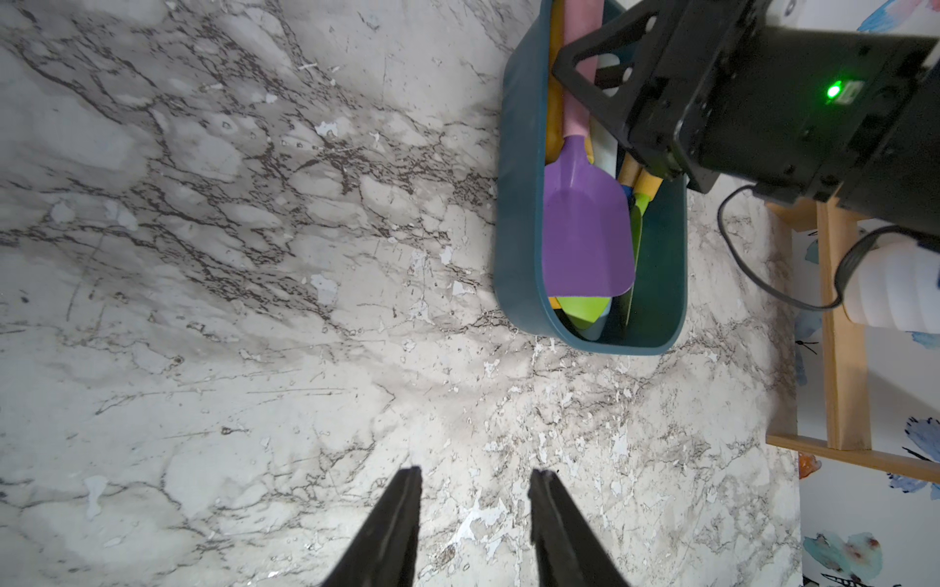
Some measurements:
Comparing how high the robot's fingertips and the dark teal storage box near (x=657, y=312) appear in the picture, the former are lower.
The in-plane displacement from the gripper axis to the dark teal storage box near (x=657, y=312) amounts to 0.16 metres right and 0.05 metres down.
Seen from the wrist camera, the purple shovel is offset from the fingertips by 0.08 metres right.
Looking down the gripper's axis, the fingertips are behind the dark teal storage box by 0.18 metres.
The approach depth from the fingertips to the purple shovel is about 0.14 metres.
